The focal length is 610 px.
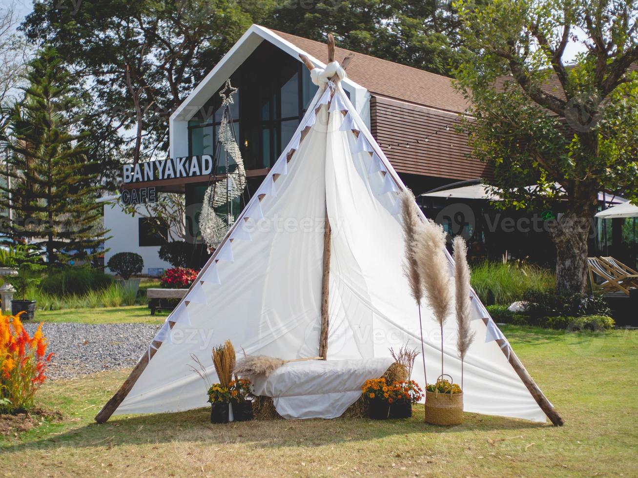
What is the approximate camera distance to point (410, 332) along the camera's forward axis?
246 inches

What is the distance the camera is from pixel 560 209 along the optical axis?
16.2 m

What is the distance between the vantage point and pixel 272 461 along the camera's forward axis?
425 centimetres

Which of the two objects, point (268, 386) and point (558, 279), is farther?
point (558, 279)

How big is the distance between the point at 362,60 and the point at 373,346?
1486cm

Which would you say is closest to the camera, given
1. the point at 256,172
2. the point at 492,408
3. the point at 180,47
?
the point at 492,408

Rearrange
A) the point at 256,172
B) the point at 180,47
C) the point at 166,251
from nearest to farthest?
1. the point at 256,172
2. the point at 166,251
3. the point at 180,47

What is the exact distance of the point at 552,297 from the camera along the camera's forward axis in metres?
11.2

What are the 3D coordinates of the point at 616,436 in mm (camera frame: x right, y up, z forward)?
(2233, -1481, 4605)

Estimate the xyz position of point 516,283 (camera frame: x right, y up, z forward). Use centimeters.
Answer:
(411, -92, 1280)

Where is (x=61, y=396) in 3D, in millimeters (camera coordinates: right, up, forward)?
(-2665, -1633, 6352)

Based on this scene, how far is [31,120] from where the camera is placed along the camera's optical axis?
1978 centimetres

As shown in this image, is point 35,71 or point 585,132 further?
point 35,71

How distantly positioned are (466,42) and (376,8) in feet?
54.3

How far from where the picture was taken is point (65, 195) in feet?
66.2

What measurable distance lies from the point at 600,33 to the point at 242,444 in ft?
31.9

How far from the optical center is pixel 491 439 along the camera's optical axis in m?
4.66

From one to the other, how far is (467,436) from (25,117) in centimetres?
1947

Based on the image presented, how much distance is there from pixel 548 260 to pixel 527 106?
6.35m

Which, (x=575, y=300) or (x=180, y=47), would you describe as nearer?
(x=575, y=300)

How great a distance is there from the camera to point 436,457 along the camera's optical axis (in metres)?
4.25

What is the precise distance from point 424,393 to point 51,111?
59.1ft

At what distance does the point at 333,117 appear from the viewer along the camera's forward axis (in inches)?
239
